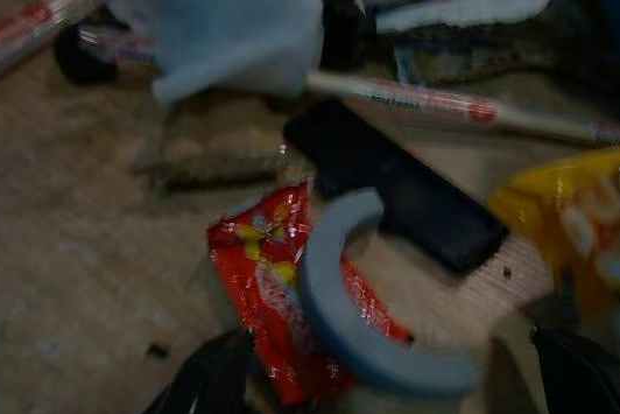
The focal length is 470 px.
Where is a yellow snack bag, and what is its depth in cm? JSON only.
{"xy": [619, 227], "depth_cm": 12.7}
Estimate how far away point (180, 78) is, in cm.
18.1
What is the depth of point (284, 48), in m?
0.185
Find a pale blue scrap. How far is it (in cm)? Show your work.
Position in the image: (224, 41)
Opposite edges: (148, 52), (322, 52)
Apparent size = 322 - 148 = 174 px
True size ≈ 7.1 cm
Depth = focal length × true size / apparent size = 470 × 7.1 / 174 = 19.2 cm
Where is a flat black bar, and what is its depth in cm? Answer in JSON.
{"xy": [393, 194], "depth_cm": 18.4}
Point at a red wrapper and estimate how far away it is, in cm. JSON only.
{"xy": [281, 294], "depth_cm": 15.0}
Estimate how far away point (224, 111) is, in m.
0.197
